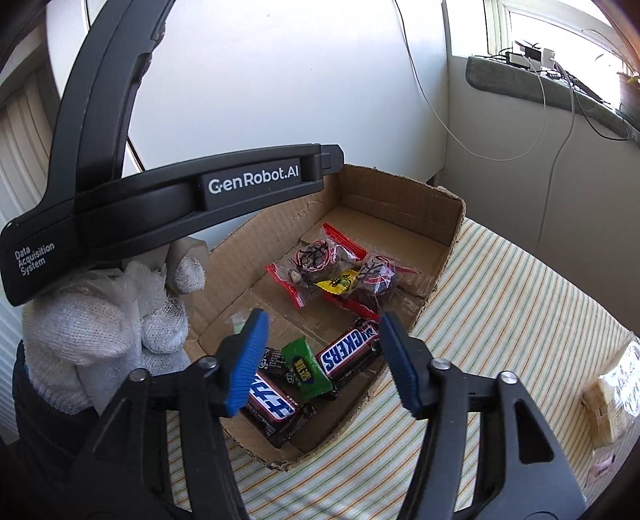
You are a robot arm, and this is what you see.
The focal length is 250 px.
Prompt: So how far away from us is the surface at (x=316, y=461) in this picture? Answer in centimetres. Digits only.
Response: 13.1

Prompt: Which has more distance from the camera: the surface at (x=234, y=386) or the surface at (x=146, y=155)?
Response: surface at (x=146, y=155)

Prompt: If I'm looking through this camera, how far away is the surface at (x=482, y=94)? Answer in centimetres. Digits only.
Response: 37.4

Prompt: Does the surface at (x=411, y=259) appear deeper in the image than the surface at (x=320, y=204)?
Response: No

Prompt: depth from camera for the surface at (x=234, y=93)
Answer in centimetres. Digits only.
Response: 19.1

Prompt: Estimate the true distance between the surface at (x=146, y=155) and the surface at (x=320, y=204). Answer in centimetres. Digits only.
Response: 20.1

